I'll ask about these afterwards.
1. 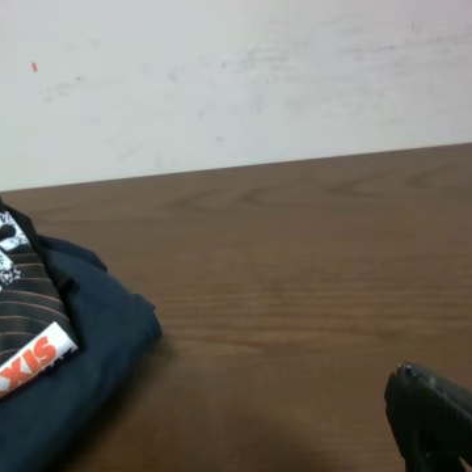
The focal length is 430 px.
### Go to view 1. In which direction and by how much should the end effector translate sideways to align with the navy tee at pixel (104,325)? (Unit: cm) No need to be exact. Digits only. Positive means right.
-5

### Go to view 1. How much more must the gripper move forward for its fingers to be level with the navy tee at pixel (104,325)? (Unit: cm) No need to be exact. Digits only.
13

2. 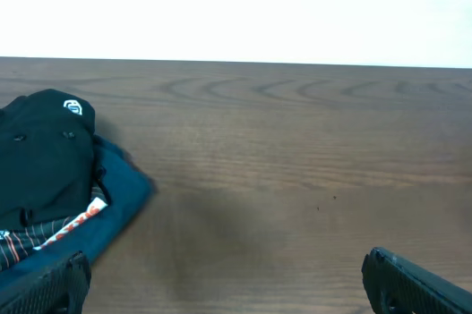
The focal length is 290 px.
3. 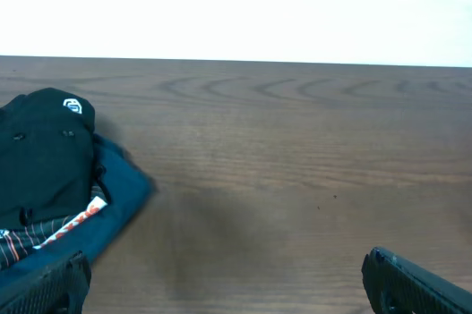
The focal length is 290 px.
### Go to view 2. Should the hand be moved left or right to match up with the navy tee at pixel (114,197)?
left

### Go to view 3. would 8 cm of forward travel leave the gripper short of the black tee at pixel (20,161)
Yes.

